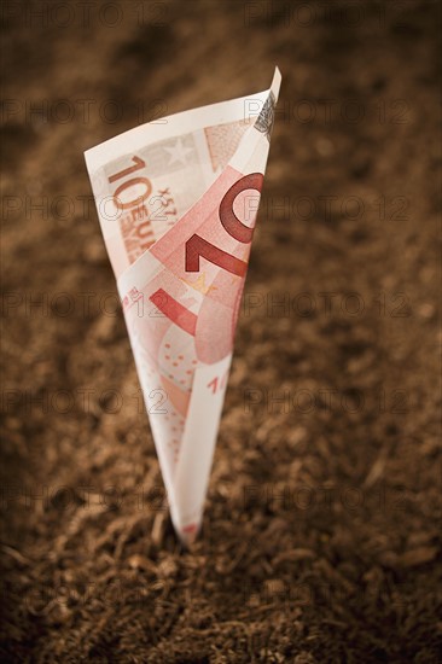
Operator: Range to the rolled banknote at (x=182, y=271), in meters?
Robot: 0.224 m
